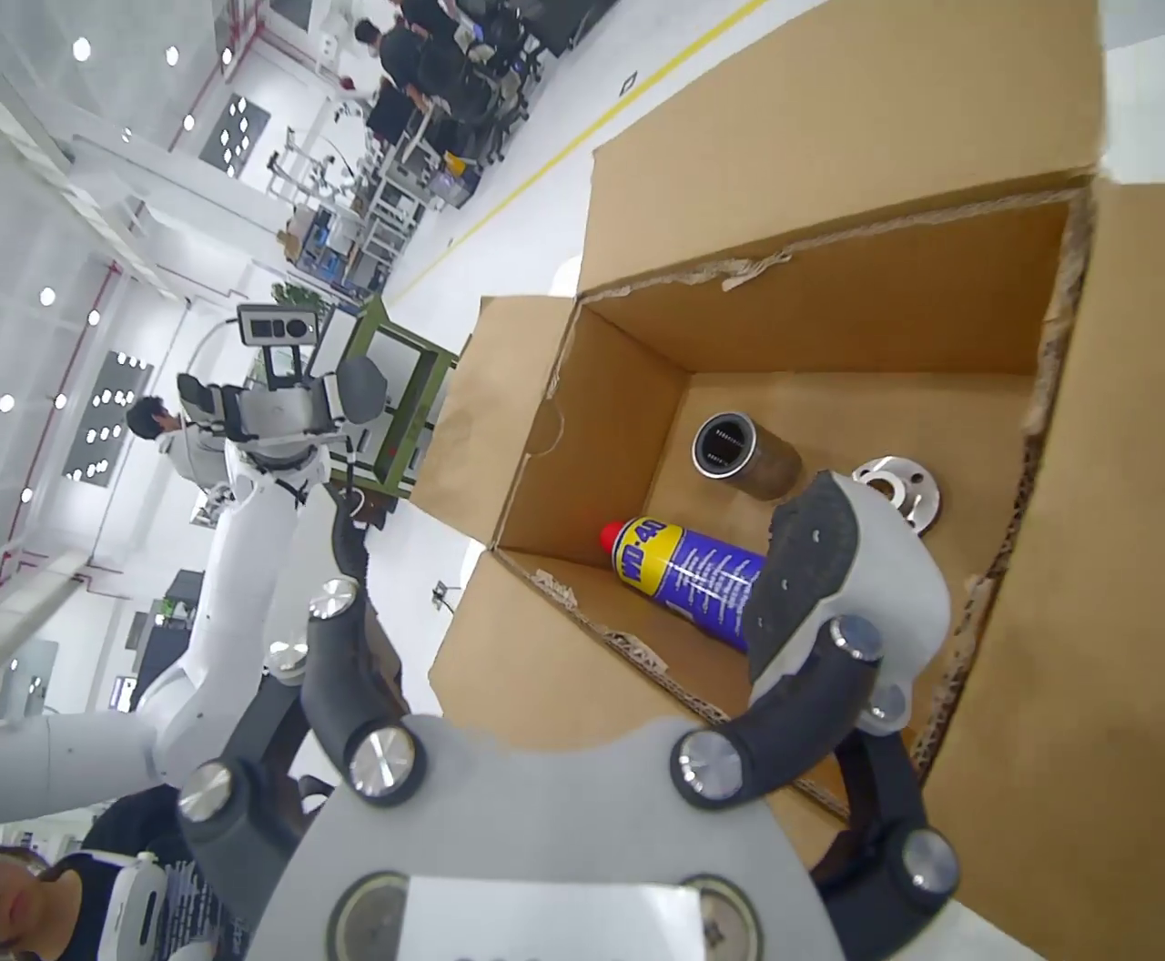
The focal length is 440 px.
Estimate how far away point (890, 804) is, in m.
0.067
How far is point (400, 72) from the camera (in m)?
3.216
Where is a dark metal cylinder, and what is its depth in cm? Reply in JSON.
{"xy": [748, 453], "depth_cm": 30.3}
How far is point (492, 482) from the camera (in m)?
0.386
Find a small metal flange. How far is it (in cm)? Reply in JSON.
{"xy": [902, 487], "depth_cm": 26.6}
